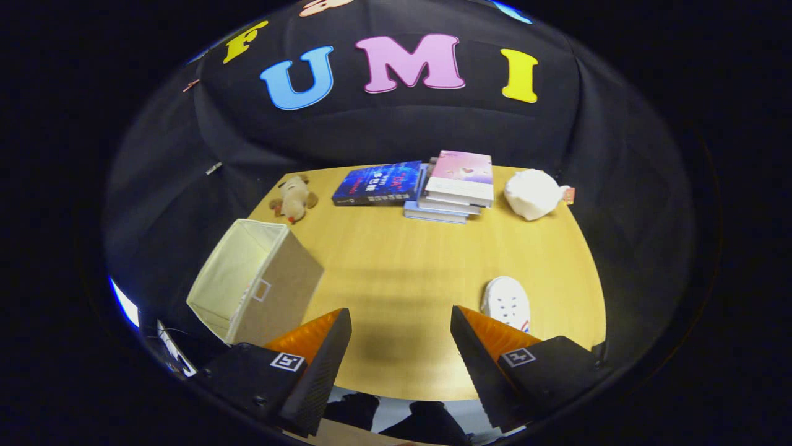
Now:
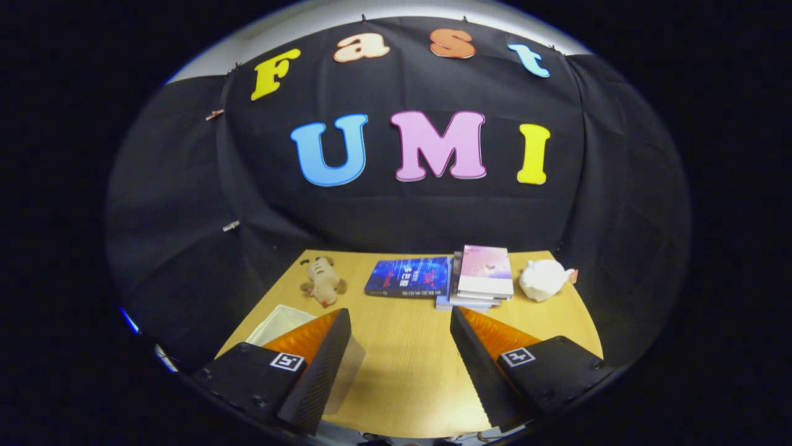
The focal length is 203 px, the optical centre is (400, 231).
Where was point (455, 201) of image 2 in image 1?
[432, 110]
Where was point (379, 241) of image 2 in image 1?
[355, 157]
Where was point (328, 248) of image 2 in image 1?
[306, 169]
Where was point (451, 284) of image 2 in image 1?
[422, 187]
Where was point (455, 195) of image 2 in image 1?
[432, 104]
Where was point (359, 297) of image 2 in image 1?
[327, 209]
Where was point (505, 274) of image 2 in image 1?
[485, 179]
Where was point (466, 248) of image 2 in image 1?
[443, 152]
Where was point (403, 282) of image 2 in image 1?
[370, 187]
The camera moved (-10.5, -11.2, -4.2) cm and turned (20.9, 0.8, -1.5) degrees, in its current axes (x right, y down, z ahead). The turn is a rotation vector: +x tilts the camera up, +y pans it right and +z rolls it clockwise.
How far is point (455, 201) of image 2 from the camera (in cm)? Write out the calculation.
In image 1: (432, 110)
Lens distortion: too large to triangulate
Estimated depth ≈ 79.5 cm
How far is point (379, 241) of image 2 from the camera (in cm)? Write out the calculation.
In image 1: (355, 157)
Lens distortion: too large to triangulate
Estimated depth ≈ 93.1 cm
